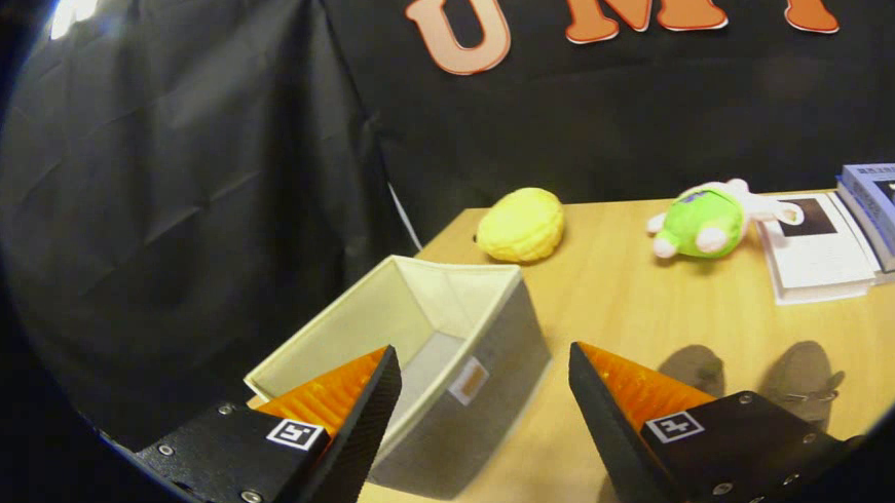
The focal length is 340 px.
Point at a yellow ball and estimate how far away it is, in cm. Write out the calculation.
Location: (520, 229)
Endpoints: (479, 225), (563, 225)
Size in the image = 563 - 479 = 84 px
True size: about 14.7 cm
Distance = focal length * true size / size in the image = 340 * 14.7 / 84 = 59.5 cm
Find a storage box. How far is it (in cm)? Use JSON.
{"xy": [447, 311], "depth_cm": 40.6}
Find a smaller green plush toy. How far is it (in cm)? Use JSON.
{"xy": [699, 229], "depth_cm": 37.7}
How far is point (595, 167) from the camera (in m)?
0.770
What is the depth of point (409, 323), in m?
0.423
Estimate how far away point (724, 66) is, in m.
0.485
